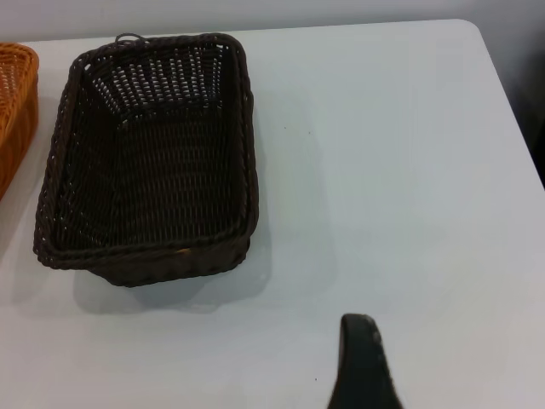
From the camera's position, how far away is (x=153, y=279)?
1.681ft

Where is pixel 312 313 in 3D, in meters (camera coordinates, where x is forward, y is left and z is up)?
(0.500, -0.043, -0.100)

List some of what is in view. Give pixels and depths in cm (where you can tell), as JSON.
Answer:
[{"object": "table", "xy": [507, 110]}, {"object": "black basket", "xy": [148, 170], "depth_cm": 60.8}]

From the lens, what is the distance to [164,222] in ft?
1.86

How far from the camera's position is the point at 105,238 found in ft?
1.81

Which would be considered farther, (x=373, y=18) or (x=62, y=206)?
(x=373, y=18)

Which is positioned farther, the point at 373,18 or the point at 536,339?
the point at 373,18

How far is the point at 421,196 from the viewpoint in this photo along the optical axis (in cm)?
56.7

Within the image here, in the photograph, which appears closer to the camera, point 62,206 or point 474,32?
point 62,206

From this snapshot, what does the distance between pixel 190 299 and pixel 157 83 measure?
0.941 feet

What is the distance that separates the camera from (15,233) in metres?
0.56

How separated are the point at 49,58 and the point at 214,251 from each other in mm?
451

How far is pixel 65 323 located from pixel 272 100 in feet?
1.16

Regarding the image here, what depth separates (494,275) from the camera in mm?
513

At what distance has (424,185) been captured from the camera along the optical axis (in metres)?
0.57

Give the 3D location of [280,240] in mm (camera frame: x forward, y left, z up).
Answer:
(544, -13, -33)

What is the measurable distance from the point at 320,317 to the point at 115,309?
20.0 centimetres

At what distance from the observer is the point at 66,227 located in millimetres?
489
